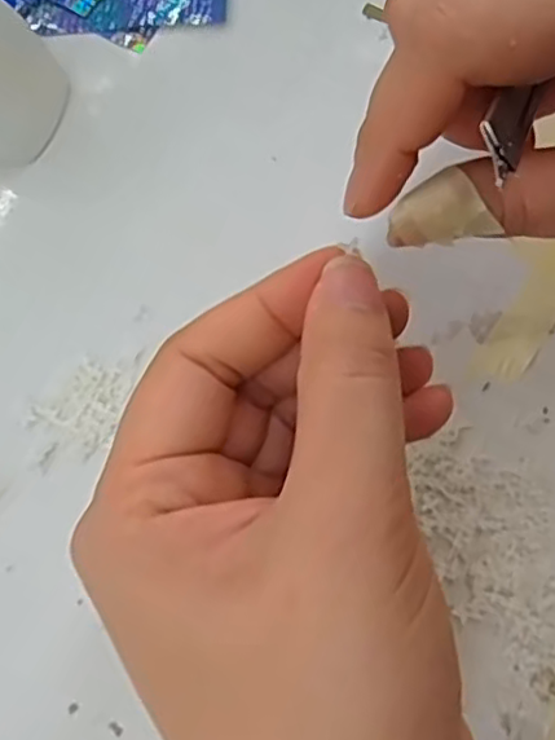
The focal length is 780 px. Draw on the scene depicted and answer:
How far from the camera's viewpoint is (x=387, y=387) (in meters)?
0.150

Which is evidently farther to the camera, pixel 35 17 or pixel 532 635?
pixel 35 17

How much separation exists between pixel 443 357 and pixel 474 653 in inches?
3.22

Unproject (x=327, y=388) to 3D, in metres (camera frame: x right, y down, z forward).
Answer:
(0.010, 0.003, 0.150)

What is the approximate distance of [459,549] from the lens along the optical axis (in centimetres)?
22.5

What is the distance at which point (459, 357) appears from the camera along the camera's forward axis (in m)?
0.240

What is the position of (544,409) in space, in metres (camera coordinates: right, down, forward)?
(0.081, 0.012, 0.232)

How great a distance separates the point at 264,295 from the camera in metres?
0.174

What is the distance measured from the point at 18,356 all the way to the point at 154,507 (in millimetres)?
121

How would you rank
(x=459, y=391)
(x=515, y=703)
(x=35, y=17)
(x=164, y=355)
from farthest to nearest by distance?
(x=35, y=17) > (x=459, y=391) > (x=515, y=703) > (x=164, y=355)

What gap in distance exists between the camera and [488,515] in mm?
225

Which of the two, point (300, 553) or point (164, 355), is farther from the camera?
point (164, 355)

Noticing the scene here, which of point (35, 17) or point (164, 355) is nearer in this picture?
point (164, 355)

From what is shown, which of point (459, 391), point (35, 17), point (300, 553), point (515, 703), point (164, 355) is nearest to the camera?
point (300, 553)

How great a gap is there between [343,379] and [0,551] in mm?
144

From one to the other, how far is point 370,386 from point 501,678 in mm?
111

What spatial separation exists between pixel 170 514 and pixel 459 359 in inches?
4.51

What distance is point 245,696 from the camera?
13.9 cm

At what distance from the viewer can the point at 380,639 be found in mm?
137

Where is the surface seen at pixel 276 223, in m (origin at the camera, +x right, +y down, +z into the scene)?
(0.000, -0.051, 0.265)

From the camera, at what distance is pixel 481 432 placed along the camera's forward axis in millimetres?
232

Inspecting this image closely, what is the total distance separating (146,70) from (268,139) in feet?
0.185

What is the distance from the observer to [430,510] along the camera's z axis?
0.230m
